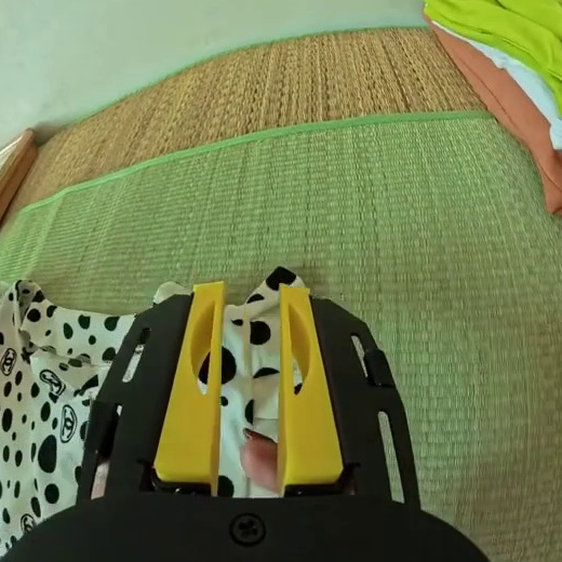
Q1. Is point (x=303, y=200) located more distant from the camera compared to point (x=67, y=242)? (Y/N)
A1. N.

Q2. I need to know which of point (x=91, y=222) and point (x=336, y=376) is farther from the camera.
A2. Point (x=91, y=222).

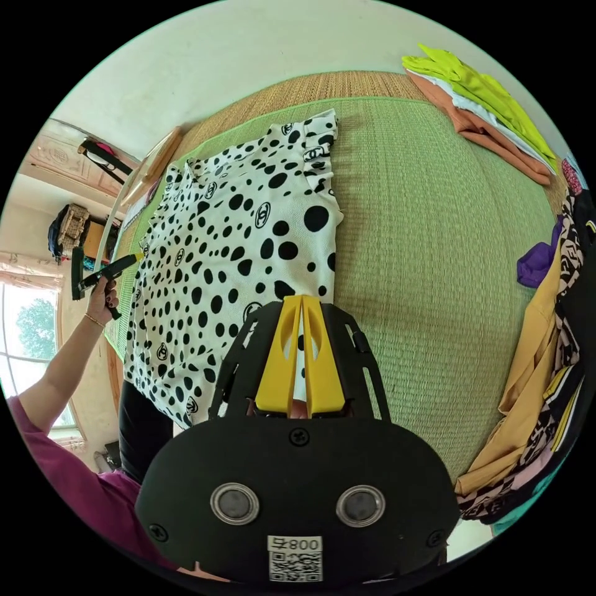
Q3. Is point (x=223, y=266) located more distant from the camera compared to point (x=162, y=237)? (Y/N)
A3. N.

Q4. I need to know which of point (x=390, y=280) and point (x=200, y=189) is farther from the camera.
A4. Point (x=200, y=189).

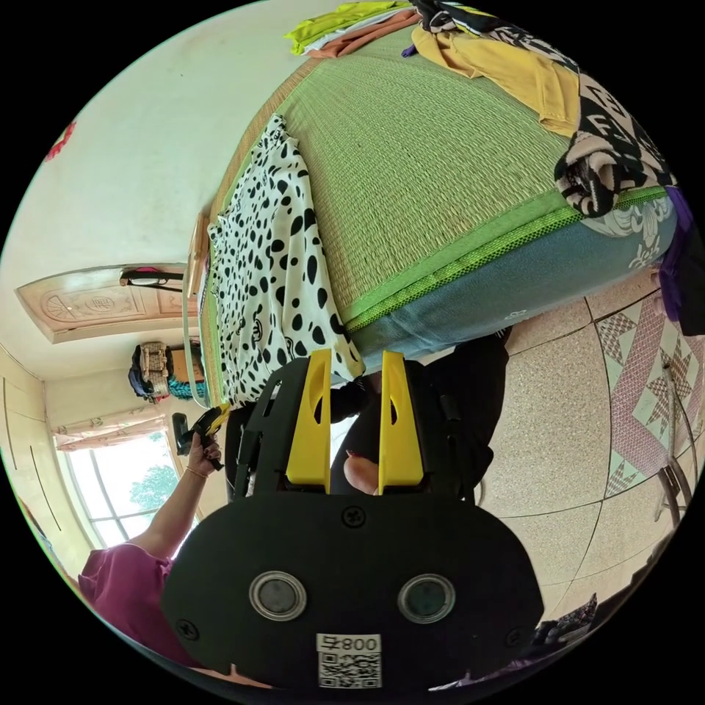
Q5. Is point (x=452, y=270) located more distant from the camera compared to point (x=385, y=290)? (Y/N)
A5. N.

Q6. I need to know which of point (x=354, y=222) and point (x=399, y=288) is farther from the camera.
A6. Point (x=354, y=222).

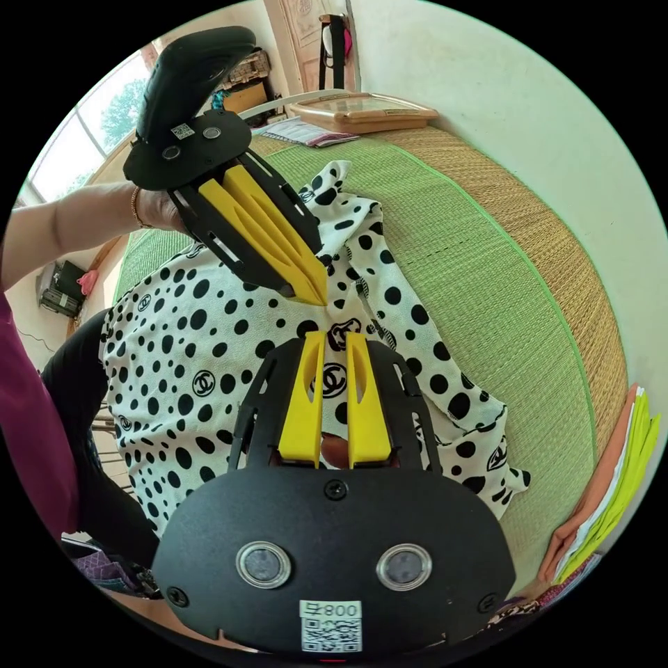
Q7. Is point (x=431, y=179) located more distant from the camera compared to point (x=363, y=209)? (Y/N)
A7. Y.

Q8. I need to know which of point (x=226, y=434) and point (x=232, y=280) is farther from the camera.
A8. Point (x=232, y=280).

